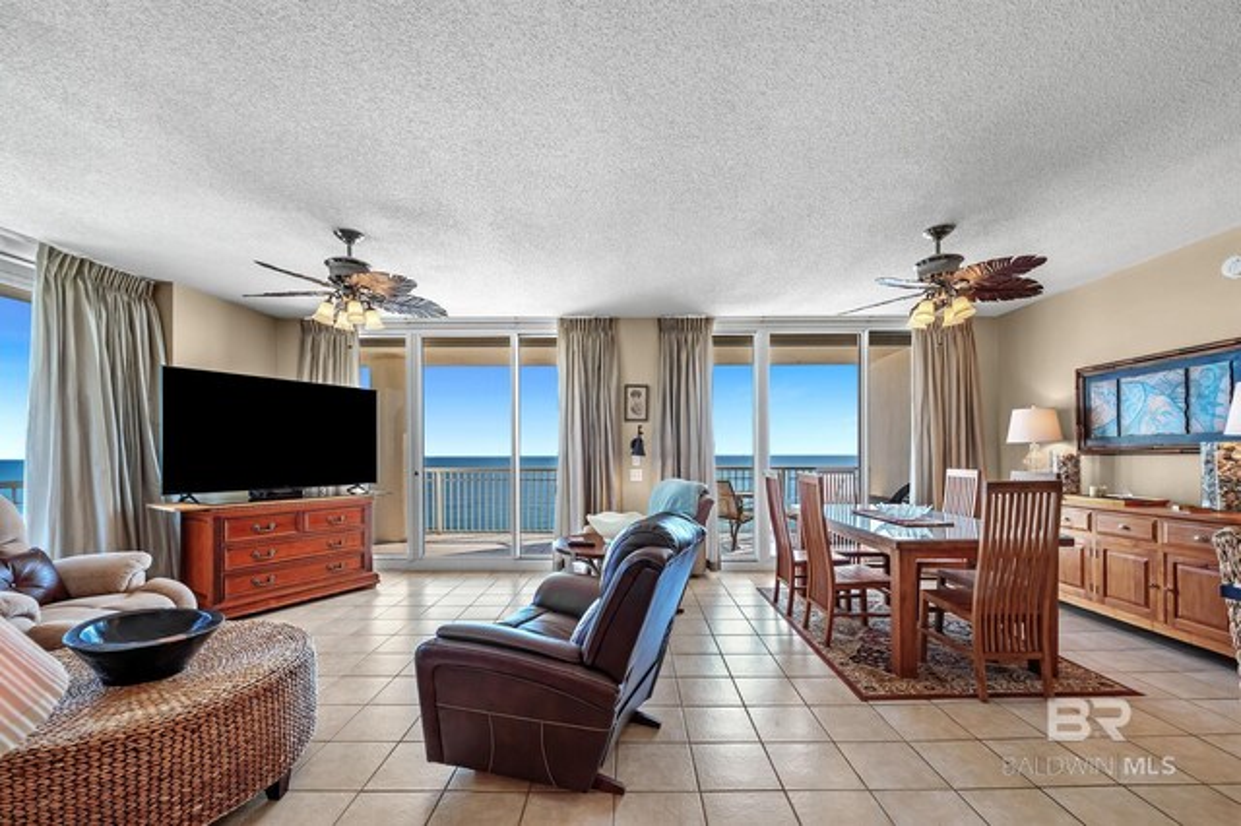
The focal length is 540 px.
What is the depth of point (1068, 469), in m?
4.477
